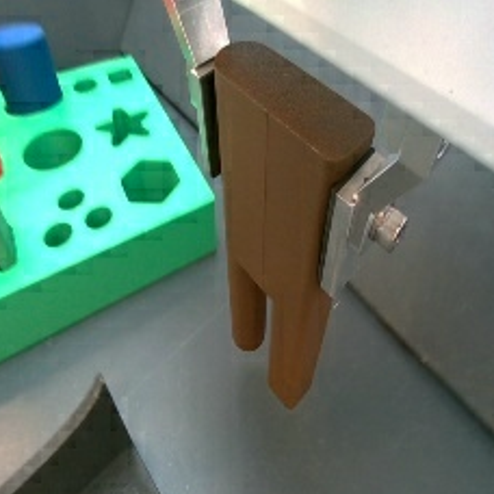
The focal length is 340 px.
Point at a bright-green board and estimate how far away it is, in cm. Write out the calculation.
Position in the image: (102, 198)
Opposite edges: (18, 118), (111, 299)
Apparent span = sqrt((111 - 18)^2 + (299 - 118)^2) = 203 px
Actual span: about 18.1 cm
Depth = focal length * actual span / apparent span = 340 * 18.1 / 203 = 30.3 cm
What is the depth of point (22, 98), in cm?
33.3
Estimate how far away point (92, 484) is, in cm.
21.9
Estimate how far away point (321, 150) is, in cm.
10.2
